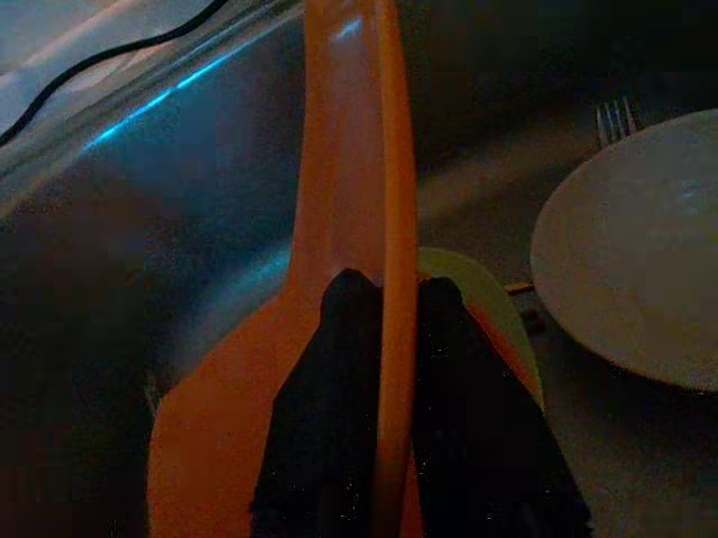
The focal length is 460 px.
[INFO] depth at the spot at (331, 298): 3.3 in
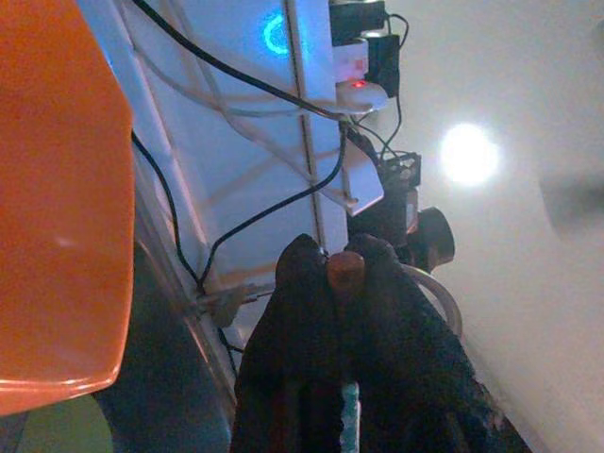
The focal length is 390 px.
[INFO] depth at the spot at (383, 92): 18.1 in
